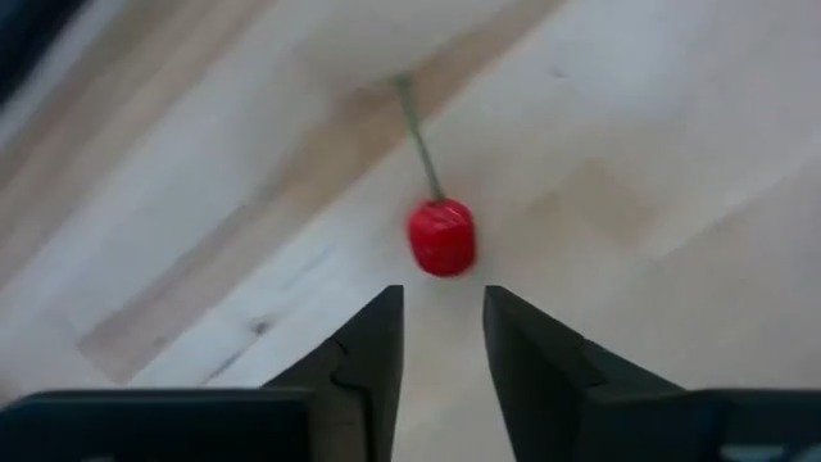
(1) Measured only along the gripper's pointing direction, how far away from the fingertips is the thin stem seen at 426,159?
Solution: 42 mm
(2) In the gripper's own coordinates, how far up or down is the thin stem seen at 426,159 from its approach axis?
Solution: up: 32 mm
